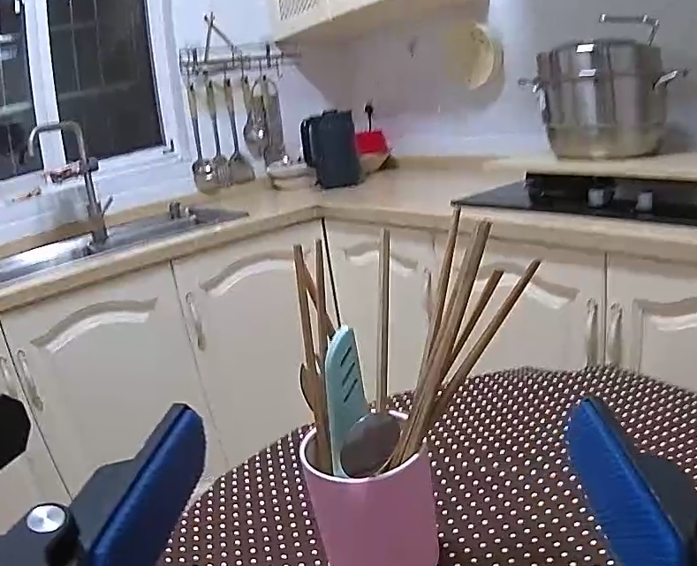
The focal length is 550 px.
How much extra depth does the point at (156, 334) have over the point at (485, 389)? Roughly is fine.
0.7 m
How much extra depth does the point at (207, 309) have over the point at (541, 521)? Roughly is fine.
0.9 m
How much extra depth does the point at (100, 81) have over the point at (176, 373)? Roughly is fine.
0.4 m
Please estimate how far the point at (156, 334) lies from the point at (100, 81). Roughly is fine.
1.0 m
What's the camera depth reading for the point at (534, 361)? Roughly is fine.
1.0 m
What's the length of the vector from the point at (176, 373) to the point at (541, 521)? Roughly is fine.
1.1 m
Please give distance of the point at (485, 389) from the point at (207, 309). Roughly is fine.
0.9 m
